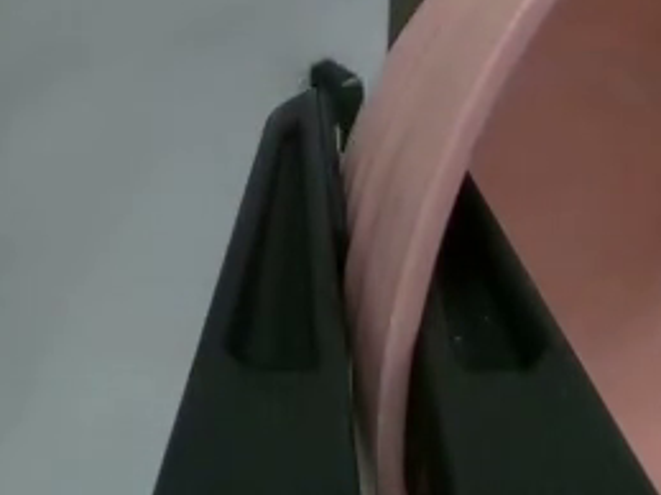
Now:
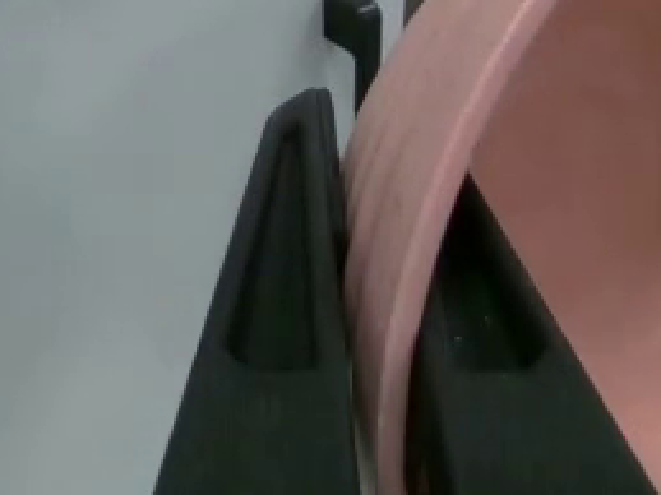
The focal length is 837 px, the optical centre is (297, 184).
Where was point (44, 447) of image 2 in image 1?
[49, 494]
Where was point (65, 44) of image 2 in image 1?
[67, 133]
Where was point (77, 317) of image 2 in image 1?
[80, 374]
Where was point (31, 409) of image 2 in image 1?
[37, 460]
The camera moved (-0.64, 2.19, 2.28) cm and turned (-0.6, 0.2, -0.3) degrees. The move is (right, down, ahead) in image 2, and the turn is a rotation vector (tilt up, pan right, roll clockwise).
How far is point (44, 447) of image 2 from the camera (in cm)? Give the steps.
In image 1: (49, 494)
Lens distortion: small
With the camera's turn undone = (49, 494) rotated by (0.6, -0.2, 0.3) degrees = (45, 483)
Disparity in y = 483 - 447 = 36 px
Pixels from centre = 483 - 184 = 299 px
Depth = (focal length * move down - pixels from centre * move ahead) / disparity = (837 * 2.19 - 299 * 2.28) / 36 = (1833.03 - 681.72) / 36 = 1151.31 / 36 = 32.0 cm
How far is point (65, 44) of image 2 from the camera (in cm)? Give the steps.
In image 1: (67, 133)
Lens distortion: small
With the camera's turn undone = (67, 133) rotated by (0.6, -0.2, 0.3) degrees = (64, 123)
Disparity in y = 123 - 44 = 79 px
Pixels from centre = 123 - 184 = -61 px
Depth = (focal length * move down - pixels from centre * move ahead) / disparity = (837 * 2.19 - (-61) * 2.28) / 79 = (1833.03 - (-139.08)) / 79 = 1972.11 / 79 = 25.0 cm
